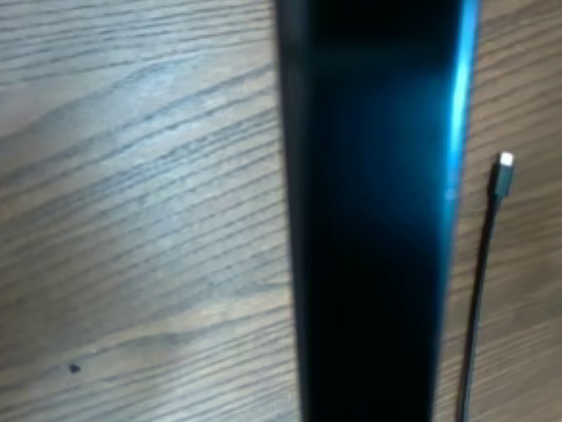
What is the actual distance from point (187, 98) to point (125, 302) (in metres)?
0.10

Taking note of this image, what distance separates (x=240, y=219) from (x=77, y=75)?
10.1cm

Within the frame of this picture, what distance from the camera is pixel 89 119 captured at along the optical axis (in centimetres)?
30.6

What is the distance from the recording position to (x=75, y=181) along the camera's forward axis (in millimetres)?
305

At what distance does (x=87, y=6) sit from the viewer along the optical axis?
306 millimetres

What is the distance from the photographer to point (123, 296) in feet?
1.02

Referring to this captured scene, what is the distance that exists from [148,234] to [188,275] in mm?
28

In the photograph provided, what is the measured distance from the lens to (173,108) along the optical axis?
31.9 cm

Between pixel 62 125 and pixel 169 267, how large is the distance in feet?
0.27

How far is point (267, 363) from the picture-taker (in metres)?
0.34

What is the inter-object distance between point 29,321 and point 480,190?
259mm

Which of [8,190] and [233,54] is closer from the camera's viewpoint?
[8,190]

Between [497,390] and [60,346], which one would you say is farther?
[497,390]

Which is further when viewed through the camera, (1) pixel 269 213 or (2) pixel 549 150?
(2) pixel 549 150

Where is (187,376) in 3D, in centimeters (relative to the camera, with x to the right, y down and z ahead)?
(-4.7, 8.5, 32.2)

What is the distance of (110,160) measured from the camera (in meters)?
0.31

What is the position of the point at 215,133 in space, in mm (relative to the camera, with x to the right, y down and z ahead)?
(-32, -39, 326)

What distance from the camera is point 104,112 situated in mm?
309

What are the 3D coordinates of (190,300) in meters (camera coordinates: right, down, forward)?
(-0.044, 0.046, 0.323)

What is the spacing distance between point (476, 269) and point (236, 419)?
0.17 meters

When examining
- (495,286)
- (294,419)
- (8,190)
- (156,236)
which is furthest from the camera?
(495,286)

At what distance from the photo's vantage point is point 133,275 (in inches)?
12.35

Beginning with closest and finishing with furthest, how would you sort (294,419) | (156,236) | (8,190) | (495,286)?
(8,190)
(156,236)
(294,419)
(495,286)
